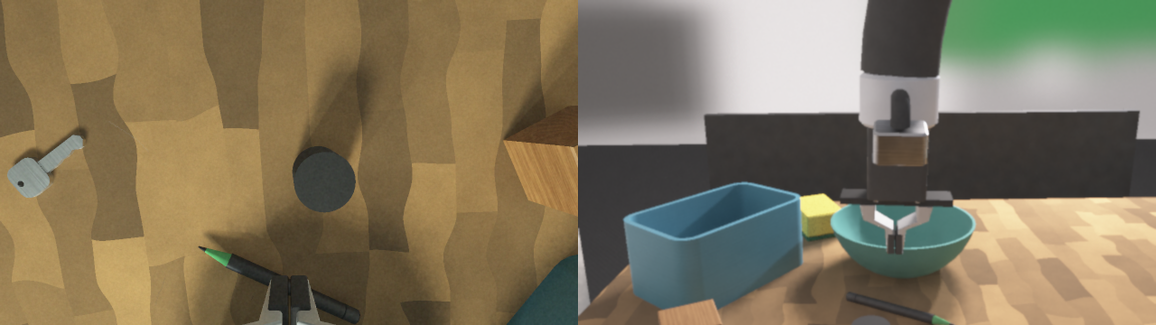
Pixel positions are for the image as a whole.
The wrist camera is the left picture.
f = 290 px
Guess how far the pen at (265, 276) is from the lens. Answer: 18.5 centimeters or so.
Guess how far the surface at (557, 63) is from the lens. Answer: 17.8 centimeters or so.
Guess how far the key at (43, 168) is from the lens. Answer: 17.9 centimeters or so.
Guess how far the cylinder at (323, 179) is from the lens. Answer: 15.2 centimeters or so.
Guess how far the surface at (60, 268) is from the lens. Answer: 19.2 centimeters or so.
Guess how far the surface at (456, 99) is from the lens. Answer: 18.0 centimeters or so.
